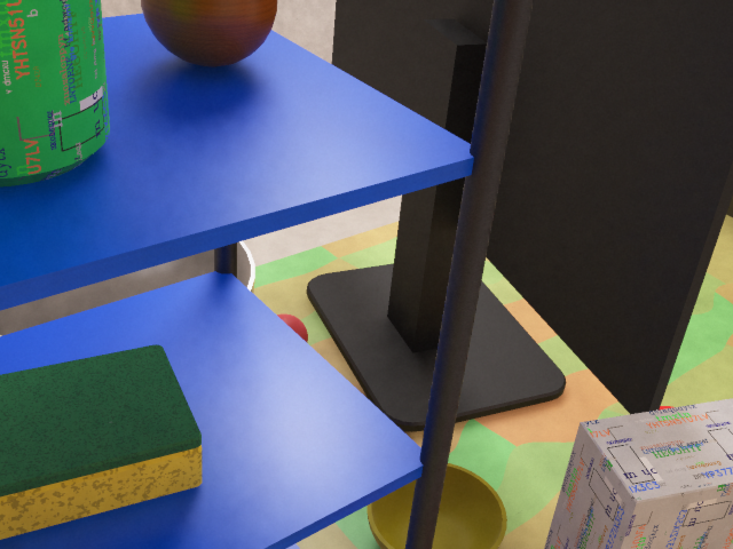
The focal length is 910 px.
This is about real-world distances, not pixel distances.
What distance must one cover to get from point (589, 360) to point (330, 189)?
317 millimetres

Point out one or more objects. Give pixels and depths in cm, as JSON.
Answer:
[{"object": "monitor", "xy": [572, 196], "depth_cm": 56.9}]

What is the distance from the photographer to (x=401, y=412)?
708 millimetres

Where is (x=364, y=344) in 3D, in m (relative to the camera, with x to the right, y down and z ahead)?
(-0.001, 0.060, 0.776)

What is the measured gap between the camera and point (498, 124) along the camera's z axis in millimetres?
336

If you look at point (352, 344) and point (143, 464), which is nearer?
point (143, 464)

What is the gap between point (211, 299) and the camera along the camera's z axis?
535mm

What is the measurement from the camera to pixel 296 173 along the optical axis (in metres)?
0.322

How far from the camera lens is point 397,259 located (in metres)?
0.773

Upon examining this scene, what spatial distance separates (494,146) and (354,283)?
1.707 ft

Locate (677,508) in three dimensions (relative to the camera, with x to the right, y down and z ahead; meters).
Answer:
(0.155, 0.117, 0.447)

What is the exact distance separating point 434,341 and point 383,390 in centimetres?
7.4

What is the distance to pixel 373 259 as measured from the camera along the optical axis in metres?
0.913

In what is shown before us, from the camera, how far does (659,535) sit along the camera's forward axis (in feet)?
1.496

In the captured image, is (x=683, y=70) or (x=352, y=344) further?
(x=352, y=344)

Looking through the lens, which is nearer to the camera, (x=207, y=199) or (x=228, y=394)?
(x=207, y=199)

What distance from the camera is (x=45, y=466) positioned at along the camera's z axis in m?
0.375

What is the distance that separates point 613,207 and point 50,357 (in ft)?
1.064
